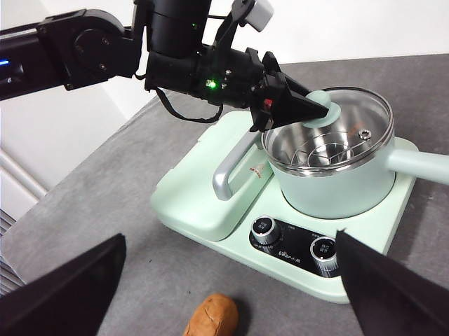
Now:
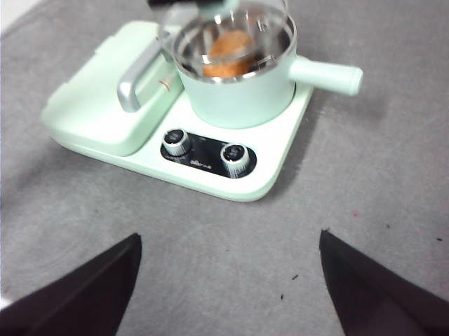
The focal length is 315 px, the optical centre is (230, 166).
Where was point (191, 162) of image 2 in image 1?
[279, 252]
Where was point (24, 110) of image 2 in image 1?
[139, 188]
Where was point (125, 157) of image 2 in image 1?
[216, 242]
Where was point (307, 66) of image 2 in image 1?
[407, 156]
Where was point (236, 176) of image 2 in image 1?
[328, 274]
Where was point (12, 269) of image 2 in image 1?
out of view
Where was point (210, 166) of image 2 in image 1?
[299, 260]
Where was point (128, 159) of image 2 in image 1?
[219, 244]
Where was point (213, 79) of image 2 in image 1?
[302, 172]
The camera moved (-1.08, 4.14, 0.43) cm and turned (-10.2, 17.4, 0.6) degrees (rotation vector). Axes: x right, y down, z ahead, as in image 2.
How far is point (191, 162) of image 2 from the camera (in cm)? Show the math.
Match in image 1: (279, 252)
Lens distortion: small
With the camera's turn undone = (279, 252) rotated by (10.2, -17.4, -0.6) degrees = (183, 194)
Parallax in y = 194 − 162 = 32 px
Pixels from centre = 194 − 166 = 28 px
Depth = (focal length × move down − pixels from centre × move ahead) / parallax = (315 × 4.14 − 28 × 0.43) / 32 = (1304.1 − 12.04) / 32 = 1292.06 / 32 = 40.4 cm
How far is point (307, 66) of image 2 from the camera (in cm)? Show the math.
Match in image 1: (407, 156)
Lens distortion: small
With the camera's turn undone = (407, 156) rotated by (10.2, -17.4, -0.6) degrees = (298, 102)
Parallax in y = 102 − 66 = 36 px
Pixels from centre = 102 − 166 = -64 px
Depth = (focal length × move down − pixels from centre × move ahead) / parallax = (315 × 4.14 − (-64) × 0.43) / 36 = (1304.1 − (-27.52)) / 36 = 1331.62 / 36 = 37.0 cm
